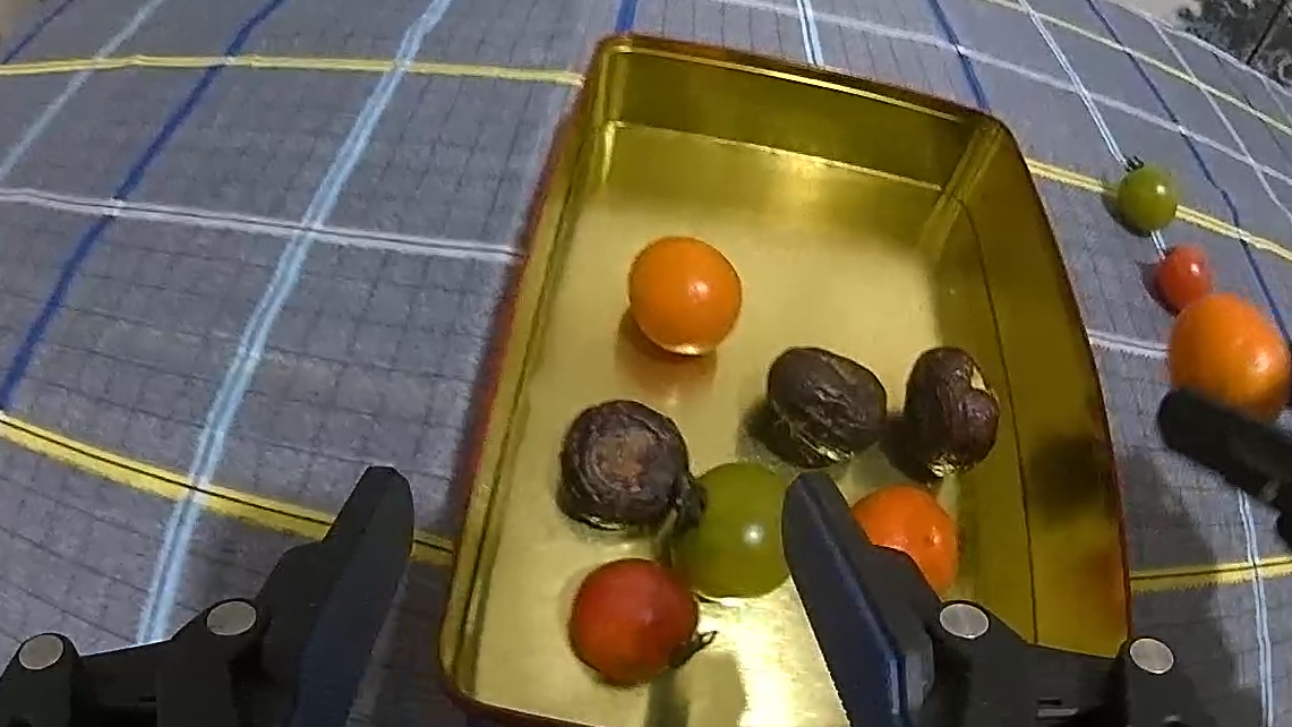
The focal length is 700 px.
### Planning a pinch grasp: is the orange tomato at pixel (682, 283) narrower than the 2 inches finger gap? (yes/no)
Yes

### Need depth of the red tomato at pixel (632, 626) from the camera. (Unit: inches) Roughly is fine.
Approx. 6 inches

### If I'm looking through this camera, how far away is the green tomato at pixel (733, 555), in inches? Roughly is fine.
Approx. 6 inches

